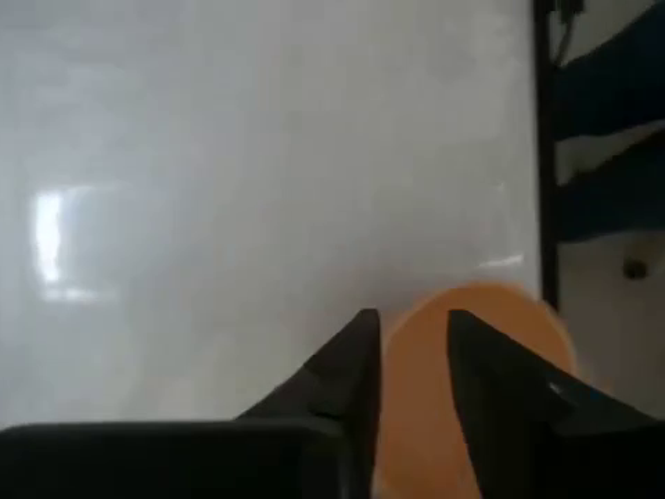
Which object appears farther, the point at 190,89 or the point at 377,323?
the point at 190,89

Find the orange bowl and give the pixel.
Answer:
[421, 374]

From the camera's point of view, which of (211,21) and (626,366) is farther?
(626,366)

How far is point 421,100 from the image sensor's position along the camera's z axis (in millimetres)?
344

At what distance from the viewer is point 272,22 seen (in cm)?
30.8

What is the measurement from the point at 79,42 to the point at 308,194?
156 millimetres

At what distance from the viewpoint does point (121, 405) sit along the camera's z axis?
26.3cm

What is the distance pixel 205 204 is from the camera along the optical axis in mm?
286

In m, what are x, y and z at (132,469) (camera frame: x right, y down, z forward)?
(-0.016, 0.018, 0.038)

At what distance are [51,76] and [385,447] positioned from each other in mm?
291

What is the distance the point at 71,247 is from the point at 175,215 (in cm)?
5.7

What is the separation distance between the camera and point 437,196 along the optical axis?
1.124 feet

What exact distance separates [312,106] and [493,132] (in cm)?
15.8

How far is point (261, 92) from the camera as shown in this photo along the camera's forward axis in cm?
30.2

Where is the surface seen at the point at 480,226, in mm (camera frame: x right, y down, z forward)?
(120, -19, 355)

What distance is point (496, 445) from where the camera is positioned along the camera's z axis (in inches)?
2.85

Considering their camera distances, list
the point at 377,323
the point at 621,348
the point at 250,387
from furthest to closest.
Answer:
1. the point at 621,348
2. the point at 250,387
3. the point at 377,323

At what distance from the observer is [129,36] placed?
0.910 ft
